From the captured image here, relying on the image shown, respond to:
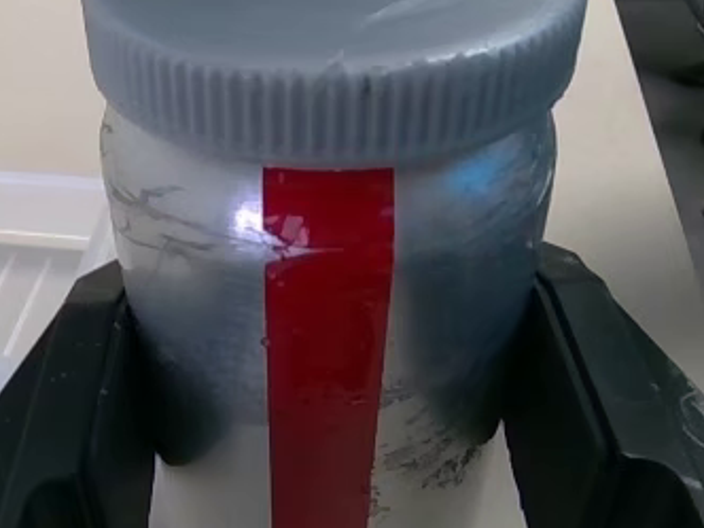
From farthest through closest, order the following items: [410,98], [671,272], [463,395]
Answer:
[671,272] > [463,395] > [410,98]

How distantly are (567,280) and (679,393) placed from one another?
0.068ft

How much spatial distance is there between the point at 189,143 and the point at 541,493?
2.27 inches

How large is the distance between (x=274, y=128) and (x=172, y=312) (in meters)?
0.029

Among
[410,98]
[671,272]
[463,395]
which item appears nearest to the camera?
[410,98]

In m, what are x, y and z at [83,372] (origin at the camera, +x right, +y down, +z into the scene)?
(-0.029, 0.012, 0.089)

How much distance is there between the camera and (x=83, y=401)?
8.5cm

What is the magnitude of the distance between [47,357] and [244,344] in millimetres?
23

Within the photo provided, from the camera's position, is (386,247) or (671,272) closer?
(386,247)

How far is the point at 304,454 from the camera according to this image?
0.097m

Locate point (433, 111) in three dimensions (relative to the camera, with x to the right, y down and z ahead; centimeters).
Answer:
(0.7, -1.3, 7.4)

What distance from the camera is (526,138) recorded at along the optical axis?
0.085 meters

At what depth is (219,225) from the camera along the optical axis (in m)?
0.081

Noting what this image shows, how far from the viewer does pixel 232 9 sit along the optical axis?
7.8 centimetres

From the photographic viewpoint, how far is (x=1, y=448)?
0.080 metres

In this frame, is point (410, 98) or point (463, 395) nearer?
point (410, 98)

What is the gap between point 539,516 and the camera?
10.1 centimetres

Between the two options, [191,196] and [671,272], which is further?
[671,272]

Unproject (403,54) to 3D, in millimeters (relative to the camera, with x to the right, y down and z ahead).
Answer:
(4, -18, 72)

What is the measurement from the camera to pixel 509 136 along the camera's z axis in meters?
0.082

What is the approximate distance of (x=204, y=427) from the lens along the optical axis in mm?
99
